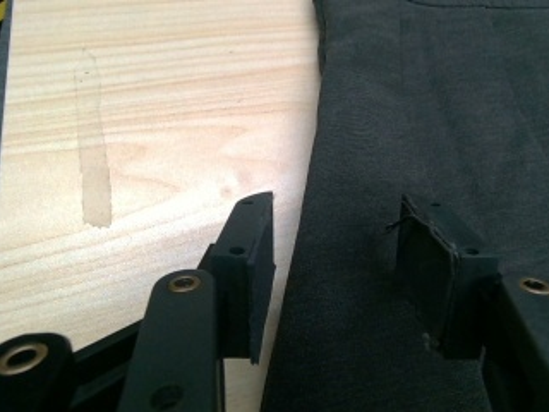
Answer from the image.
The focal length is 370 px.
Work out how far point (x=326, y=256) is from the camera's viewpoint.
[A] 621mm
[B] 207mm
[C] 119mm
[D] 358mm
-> C
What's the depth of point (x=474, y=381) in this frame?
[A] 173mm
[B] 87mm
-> B
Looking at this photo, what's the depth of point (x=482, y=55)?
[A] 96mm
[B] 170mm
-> B
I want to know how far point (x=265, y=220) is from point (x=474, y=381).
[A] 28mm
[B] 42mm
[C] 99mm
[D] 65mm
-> D
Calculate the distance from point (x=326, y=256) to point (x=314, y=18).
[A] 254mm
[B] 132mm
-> B
